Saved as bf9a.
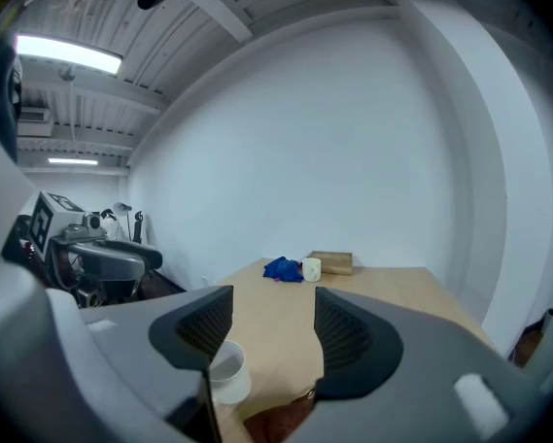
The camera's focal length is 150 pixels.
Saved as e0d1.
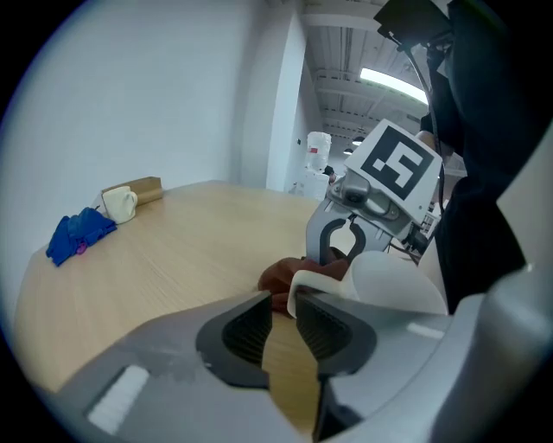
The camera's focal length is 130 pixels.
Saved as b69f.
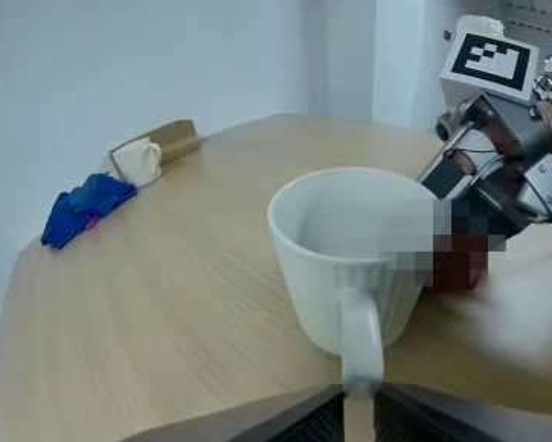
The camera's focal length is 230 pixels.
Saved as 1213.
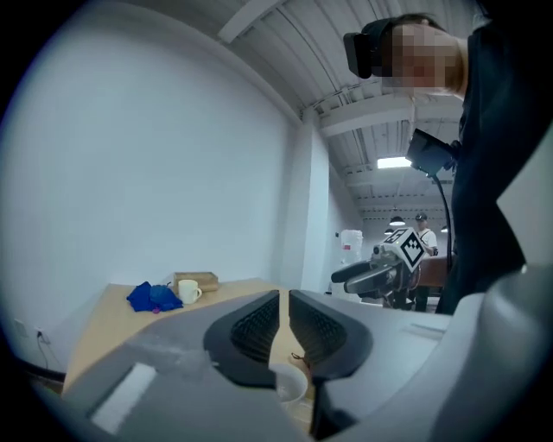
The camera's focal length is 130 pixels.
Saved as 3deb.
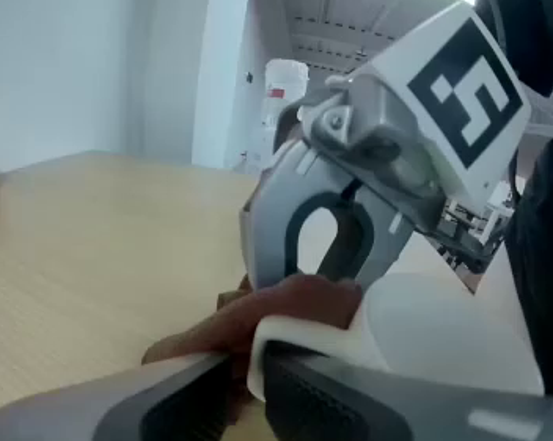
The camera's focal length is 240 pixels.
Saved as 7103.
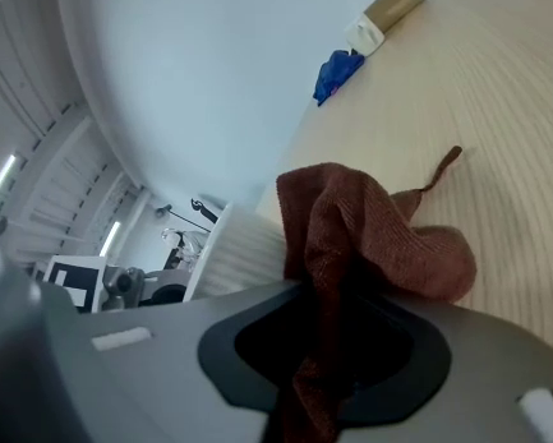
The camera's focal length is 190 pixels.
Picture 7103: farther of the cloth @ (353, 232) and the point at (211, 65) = The point at (211, 65)
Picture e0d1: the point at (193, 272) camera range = 0.175m
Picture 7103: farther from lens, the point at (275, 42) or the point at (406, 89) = The point at (275, 42)
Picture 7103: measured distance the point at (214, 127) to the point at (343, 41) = 1.047m
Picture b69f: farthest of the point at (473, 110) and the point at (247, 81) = The point at (247, 81)
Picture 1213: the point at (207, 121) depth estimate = 0.676m
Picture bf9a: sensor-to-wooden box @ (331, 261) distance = 0.678m
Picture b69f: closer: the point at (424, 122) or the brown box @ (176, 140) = The brown box @ (176, 140)
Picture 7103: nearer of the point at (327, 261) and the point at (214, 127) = The point at (327, 261)
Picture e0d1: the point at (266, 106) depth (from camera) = 0.707m
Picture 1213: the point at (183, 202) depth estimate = 0.626m
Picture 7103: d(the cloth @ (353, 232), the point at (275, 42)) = 0.855m
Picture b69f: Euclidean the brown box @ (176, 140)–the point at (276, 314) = 0.604m
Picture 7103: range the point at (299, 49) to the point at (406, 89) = 0.656m
